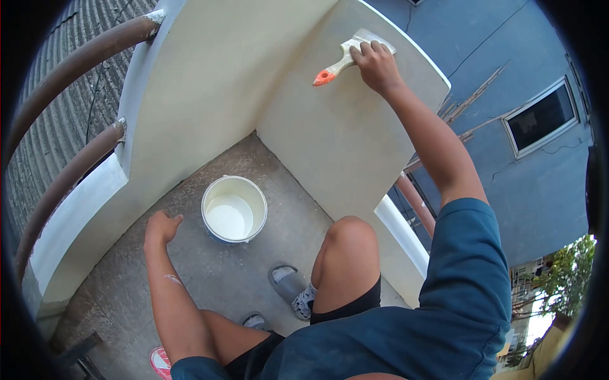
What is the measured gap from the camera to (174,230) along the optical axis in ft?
1.09

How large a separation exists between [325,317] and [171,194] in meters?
0.63

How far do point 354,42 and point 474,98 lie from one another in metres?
2.25

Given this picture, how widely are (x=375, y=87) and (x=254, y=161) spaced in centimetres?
58.4

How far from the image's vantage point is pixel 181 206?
1.917 feet

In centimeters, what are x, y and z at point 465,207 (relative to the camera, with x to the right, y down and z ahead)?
(20.3, 2.2, 18.3)

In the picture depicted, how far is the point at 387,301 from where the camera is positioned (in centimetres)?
86.2

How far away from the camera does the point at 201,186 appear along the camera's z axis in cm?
64.5

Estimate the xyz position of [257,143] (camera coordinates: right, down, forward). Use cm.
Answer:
(-20.8, -20.9, 81.9)

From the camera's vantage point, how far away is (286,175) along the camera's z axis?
840mm

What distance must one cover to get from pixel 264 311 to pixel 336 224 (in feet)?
1.44

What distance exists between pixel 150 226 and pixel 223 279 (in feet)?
1.20

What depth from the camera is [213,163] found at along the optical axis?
0.69 m

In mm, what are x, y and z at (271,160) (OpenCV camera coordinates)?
(-144, -131, 824)

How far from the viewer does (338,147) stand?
23.39 inches

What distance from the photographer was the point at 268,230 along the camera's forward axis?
712 mm

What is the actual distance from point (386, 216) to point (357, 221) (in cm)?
33.7

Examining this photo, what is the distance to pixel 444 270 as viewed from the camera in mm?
165
